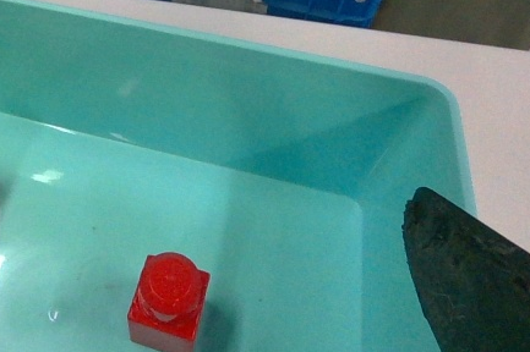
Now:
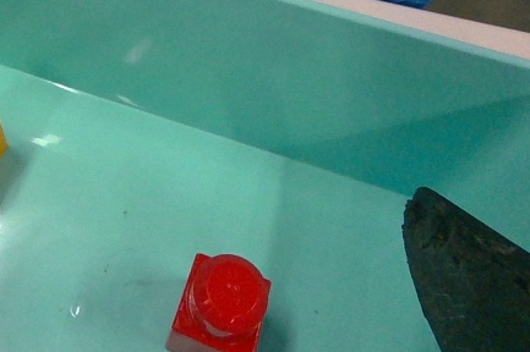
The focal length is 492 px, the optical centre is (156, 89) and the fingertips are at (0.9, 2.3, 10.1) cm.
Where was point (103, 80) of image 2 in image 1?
[74, 115]
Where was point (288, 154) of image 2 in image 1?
[235, 167]
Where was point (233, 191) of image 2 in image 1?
[187, 202]
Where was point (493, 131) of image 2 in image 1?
[392, 130]
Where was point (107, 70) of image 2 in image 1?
[74, 106]
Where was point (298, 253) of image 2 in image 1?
[243, 251]
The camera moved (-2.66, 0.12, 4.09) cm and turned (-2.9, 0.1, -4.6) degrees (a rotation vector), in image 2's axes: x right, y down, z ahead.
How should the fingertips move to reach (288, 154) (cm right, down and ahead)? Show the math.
Same point in image 1: (235, 167)
Lens distortion: small
Without the rotation = (235, 167) rotated by (2.9, -0.1, 4.6) degrees = (228, 148)
Shift in x = 228 − 288 = -60 px
Pixels from centre = 228 − 156 = 72 px
Depth = (focal length × move right − pixels from centre × move ahead) ÷ shift = (492 × (-2.66) − 72 × 4.09) ÷ (-60) = (-1308.72 − 294.48) ÷ (-60) = -1603.2 ÷ (-60) = 26.7 cm
Right of the camera = (x − centre x) × depth ÷ focal length = (288 − 156) × 26.7 ÷ 492 = 7.2 cm
Down from the camera = (y − centre y) × depth ÷ focal length = (154 − 89) × 26.7 ÷ 492 = 3.5 cm
Offset = (right, down, depth) − fingertips = (7.2, 3.5, 26.7) − (0.9, 2.3, 10.1) = (6.3, 1.2, 16.6) cm
Between the fingers? no
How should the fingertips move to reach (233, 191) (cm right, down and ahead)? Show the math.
Same point in image 1: (187, 202)
Lens distortion: small
Without the rotation = (187, 202) rotated by (2.9, -0.1, 4.6) degrees = (178, 178)
Shift in x = 178 − 233 = -55 px
Pixels from centre = 178 − 156 = 22 px
Depth = (focal length × move right − pixels from centre × move ahead) ÷ shift = (492 × (-2.66) − 22 × 4.09) ÷ (-55) = (-1308.72 − 89.98) ÷ (-55) = -1398.7 ÷ (-55) = 25.4 cm
Right of the camera = (x − centre x) × depth ÷ focal length = (233 − 156) × 25.4 ÷ 492 = 4.0 cm
Down from the camera = (y − centre y) × depth ÷ focal length = (191 − 89) × 25.4 ÷ 492 = 5.3 cm
Offset = (right, down, depth) − fingertips = (4.0, 5.3, 25.4) − (0.9, 2.3, 10.1) = (3.1, 3.0, 15.3) cm
Between the fingers? no
